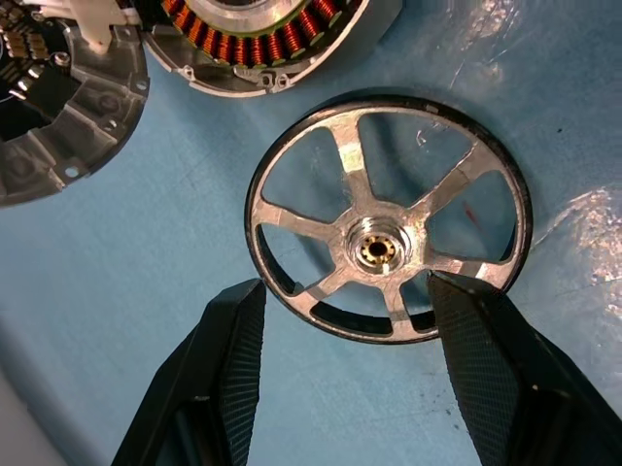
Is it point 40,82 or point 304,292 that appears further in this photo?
point 304,292

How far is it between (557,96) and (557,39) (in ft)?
0.047

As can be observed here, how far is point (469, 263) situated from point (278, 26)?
89mm

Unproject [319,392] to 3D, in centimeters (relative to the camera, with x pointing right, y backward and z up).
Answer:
(0.5, -20.6, -8.2)

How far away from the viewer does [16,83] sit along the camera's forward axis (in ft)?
0.330

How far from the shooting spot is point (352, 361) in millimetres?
185

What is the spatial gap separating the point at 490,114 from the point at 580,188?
1.33 inches

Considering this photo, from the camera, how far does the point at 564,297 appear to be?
4.94 inches

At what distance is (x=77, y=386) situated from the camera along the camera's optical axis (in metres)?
0.367

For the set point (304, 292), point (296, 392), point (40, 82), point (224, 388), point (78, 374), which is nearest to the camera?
point (224, 388)

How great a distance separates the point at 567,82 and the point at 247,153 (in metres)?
0.112

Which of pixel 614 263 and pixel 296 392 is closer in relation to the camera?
pixel 614 263

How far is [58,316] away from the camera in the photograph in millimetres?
318

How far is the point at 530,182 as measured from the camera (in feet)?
0.376

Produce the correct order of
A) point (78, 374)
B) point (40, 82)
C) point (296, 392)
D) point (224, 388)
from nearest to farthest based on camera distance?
point (224, 388) < point (40, 82) < point (296, 392) < point (78, 374)

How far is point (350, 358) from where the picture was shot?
184 mm

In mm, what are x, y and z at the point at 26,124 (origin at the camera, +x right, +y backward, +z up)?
(-74, -99, 31)

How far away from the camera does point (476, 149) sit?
10.1cm

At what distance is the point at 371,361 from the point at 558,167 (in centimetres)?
11.3

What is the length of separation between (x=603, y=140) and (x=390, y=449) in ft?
0.564

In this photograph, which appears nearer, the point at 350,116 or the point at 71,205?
the point at 350,116

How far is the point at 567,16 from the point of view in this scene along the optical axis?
9.4 centimetres

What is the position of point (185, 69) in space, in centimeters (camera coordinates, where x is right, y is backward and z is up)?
(-3.9, -11.8, 5.4)
